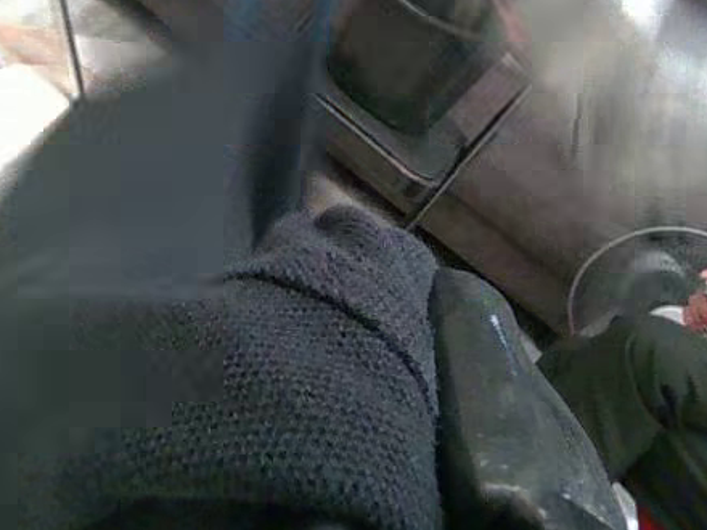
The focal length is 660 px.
Operator: Which is nearer to us in this shot, the spot at pixel (x=678, y=431) or the spot at pixel (x=92, y=524)?
Robot: the spot at pixel (x=92, y=524)
Operator: What's the front-to-back distance from the spot at pixel (x=315, y=326) to the spot at pixel (x=476, y=145), relative to the camera?
Robot: approx. 1170 mm
Operator: Give me the range from the camera to the knit cloth @ (x=293, y=349).
Robot: approx. 59 mm
Operator: Please tell me whether the spot at pixel (x=135, y=334) or the spot at pixel (x=680, y=407) is farther from the camera.
Robot: the spot at pixel (x=680, y=407)
Operator: Tell me the distance from the viewpoint to the spot at pixel (x=415, y=527).
Robot: approx. 56 mm
Operator: Quick check: how far is the knit cloth @ (x=293, y=349) from the spot at pixel (x=476, y=145)?
Robot: approx. 1218 mm
Operator: distance the spot at pixel (x=678, y=431) and the spot at pixel (x=92, y=524)
Robot: approx. 866 mm
